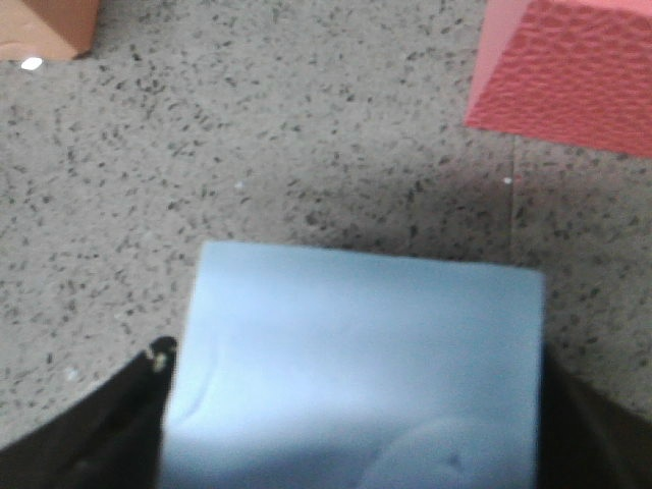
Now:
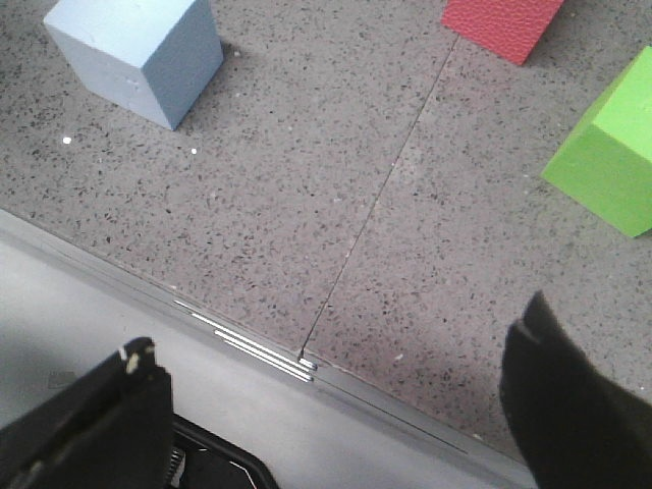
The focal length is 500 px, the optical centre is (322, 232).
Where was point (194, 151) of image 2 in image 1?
out of view
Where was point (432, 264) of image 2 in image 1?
out of view
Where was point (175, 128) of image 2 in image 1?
out of view
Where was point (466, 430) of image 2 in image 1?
out of view
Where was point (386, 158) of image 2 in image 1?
out of view
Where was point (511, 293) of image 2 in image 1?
out of view
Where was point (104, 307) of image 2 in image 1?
hidden
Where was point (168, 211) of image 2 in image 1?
out of view
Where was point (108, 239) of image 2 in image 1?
out of view
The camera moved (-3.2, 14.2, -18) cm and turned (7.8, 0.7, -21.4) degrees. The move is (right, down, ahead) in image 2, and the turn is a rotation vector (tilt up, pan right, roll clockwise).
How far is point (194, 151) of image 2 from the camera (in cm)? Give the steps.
In image 1: out of view, so can't triangulate
Depth: about 29.4 cm
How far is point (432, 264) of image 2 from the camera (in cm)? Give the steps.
In image 1: out of view, so can't triangulate
Depth: about 27.7 cm
